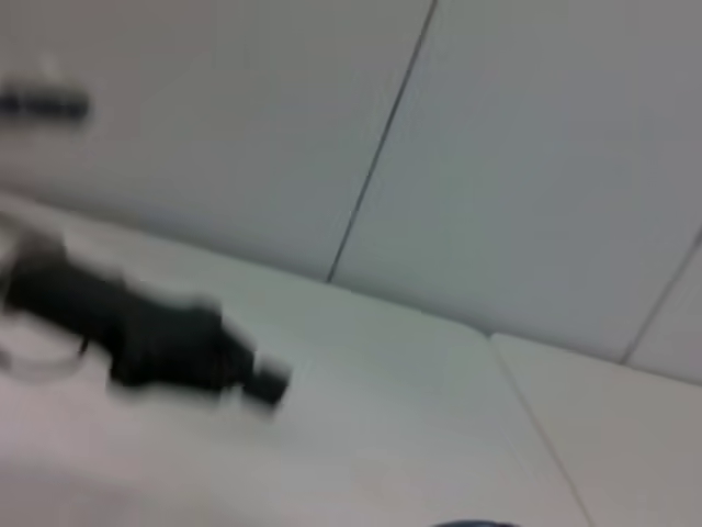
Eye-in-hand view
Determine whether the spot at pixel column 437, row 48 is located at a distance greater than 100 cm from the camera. No.
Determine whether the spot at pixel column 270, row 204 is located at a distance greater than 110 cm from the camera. No.
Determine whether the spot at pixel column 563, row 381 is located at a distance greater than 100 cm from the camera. No.
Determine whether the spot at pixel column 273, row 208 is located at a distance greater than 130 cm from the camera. No.
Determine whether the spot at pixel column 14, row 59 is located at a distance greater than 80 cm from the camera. No.
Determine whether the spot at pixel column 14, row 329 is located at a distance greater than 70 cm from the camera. No.
